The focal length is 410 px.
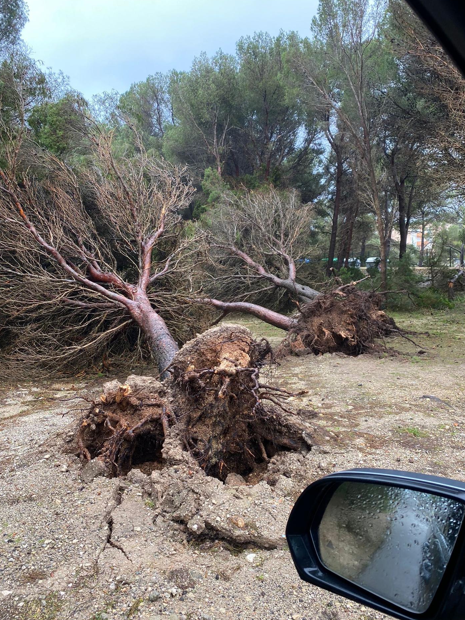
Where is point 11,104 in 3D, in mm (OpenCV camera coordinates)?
(-4498, -4184, 8331)

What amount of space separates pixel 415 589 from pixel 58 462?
2.96m

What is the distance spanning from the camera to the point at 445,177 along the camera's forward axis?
33.3ft

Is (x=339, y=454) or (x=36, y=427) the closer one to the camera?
(x=339, y=454)

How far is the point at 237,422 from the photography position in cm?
336

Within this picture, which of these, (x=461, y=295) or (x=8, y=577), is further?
(x=461, y=295)

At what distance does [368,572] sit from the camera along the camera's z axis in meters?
1.05

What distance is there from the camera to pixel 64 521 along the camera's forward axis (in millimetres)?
2468

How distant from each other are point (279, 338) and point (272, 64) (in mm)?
14873

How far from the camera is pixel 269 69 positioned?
60.9 feet

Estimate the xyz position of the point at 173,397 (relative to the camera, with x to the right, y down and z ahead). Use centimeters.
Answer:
(-50, 74, 348)

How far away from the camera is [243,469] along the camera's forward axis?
334cm

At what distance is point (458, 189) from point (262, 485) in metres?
11.7

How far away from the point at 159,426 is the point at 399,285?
12.0m

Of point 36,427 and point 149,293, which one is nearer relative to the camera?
point 36,427

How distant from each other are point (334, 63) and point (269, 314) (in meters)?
9.25

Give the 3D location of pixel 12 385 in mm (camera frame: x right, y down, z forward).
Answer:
(-3372, 1159, 6302)

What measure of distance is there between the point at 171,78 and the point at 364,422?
87.5 feet

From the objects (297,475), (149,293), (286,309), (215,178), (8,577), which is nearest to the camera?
(8,577)

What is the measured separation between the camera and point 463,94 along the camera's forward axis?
26.7 ft

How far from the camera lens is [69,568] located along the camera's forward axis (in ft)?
6.85

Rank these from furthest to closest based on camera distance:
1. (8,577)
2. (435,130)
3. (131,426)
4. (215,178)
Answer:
1. (215,178)
2. (435,130)
3. (131,426)
4. (8,577)

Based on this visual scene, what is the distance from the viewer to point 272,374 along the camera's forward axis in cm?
588
